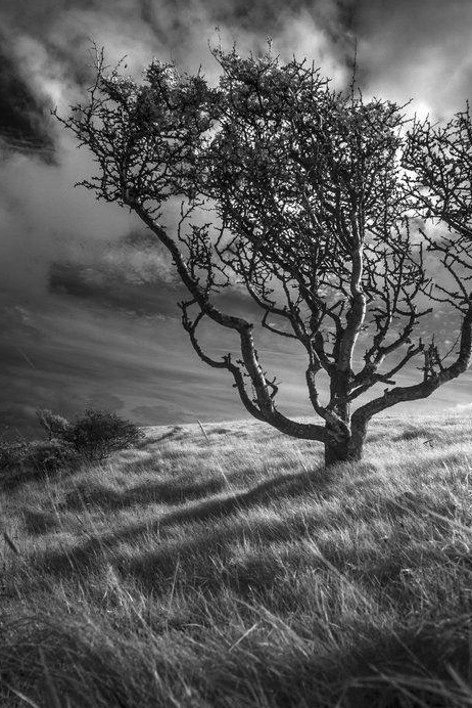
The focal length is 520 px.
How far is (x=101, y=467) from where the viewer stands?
20856 mm

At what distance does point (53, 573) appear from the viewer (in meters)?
6.64

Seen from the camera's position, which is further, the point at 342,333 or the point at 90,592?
the point at 342,333

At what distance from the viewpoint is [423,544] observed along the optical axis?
3460 mm

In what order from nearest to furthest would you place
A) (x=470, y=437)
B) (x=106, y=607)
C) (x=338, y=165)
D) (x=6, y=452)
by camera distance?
(x=106, y=607)
(x=338, y=165)
(x=470, y=437)
(x=6, y=452)

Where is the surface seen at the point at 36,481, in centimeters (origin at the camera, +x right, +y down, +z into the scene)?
(-760, 500, 2050)

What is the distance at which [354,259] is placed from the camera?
11431 mm

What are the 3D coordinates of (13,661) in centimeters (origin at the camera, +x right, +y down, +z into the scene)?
(-127, 177, 294)

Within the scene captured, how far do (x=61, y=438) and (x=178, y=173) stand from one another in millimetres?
15597

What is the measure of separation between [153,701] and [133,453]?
21.1 meters

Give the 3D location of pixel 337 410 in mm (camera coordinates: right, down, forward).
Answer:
(2339, 1315, 11589)

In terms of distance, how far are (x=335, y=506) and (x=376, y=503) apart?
67 cm

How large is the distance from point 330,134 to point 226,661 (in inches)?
435

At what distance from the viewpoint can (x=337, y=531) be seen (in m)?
4.71

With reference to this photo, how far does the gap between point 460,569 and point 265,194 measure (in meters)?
9.84

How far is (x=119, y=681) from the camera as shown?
2.20 m

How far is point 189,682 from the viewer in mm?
1990

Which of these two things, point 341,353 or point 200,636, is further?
point 341,353

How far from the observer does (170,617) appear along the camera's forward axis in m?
3.11

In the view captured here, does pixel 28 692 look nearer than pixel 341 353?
Yes

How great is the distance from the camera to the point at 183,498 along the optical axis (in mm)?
13939

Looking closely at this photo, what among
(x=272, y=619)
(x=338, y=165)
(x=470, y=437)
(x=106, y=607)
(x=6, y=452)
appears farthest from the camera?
(x=6, y=452)

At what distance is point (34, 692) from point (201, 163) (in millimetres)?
10958
